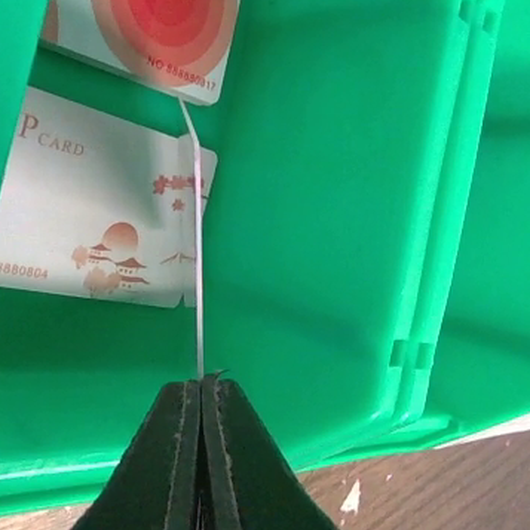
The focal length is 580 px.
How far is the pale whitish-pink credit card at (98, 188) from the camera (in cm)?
17.1
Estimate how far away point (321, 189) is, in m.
0.16
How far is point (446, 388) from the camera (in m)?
0.25
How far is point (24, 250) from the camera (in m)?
0.16
